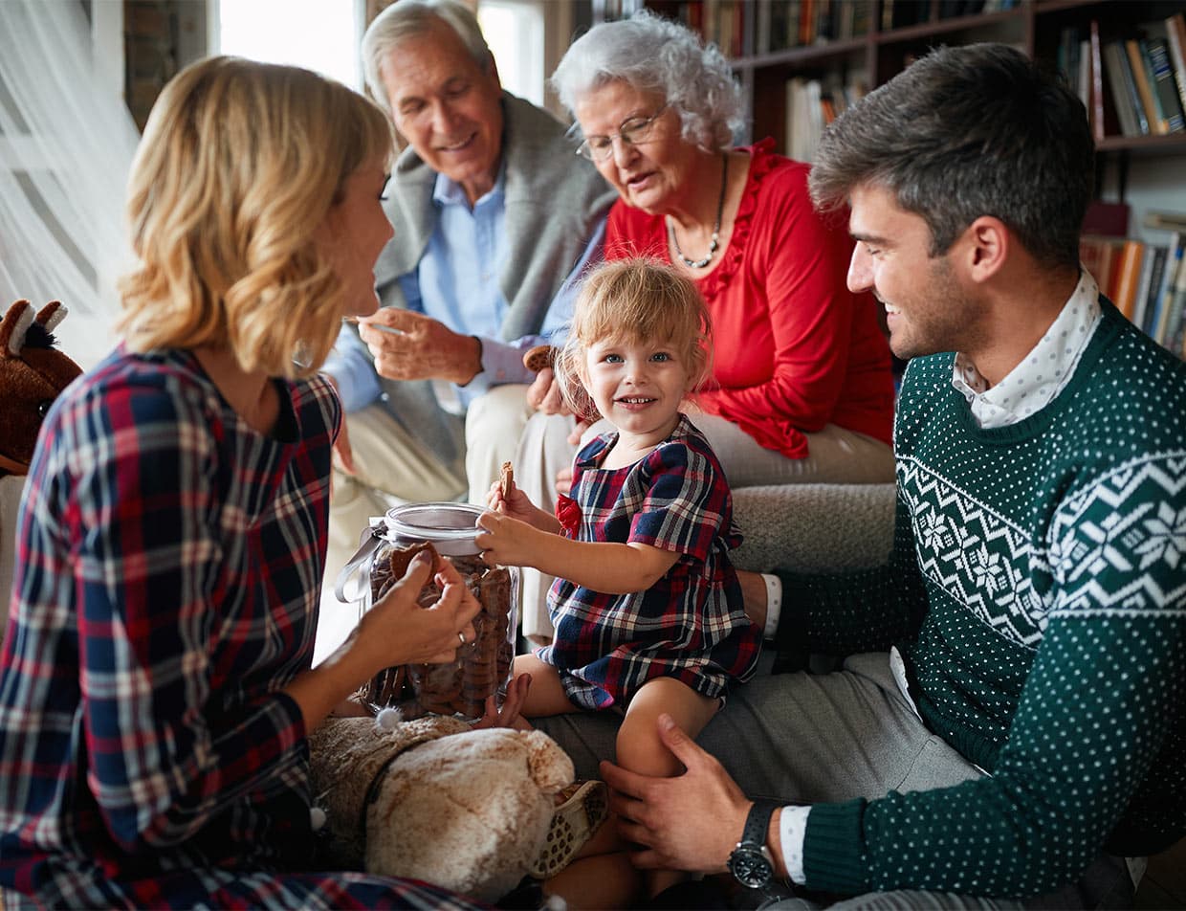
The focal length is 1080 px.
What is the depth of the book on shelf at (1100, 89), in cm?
281.4
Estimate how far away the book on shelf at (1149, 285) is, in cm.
278.7
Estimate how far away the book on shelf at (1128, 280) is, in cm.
284.6
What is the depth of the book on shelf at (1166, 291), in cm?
275.6
